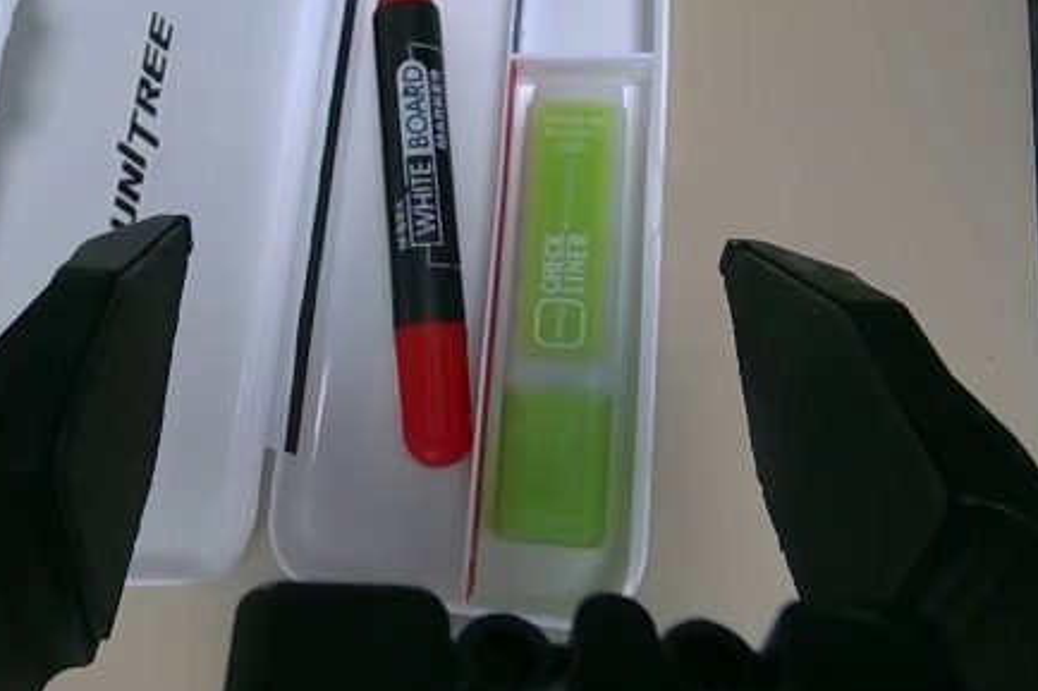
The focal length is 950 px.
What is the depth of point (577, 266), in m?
0.23
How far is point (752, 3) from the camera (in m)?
0.25
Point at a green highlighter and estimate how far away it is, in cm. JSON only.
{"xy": [560, 378], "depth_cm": 21.8}
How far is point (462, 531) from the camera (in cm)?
22.3
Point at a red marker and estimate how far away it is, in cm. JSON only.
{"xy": [410, 56], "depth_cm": 24.8}
